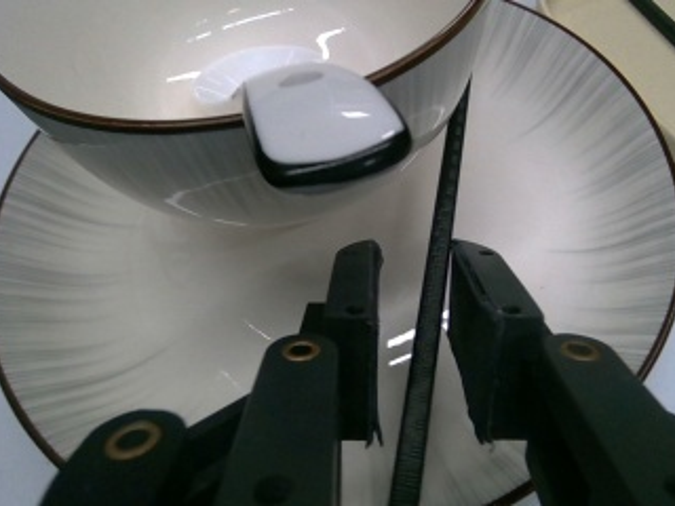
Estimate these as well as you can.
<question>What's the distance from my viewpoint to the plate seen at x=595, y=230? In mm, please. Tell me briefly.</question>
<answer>I'd estimate 124 millimetres.</answer>
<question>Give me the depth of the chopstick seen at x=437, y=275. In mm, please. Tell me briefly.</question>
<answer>Close to 85 millimetres.</answer>
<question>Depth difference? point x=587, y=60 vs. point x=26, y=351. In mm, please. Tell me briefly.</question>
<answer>Roughly 21 millimetres farther from the camera.</answer>
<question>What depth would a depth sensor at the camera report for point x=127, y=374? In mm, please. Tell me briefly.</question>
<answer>It's about 123 millimetres away.</answer>
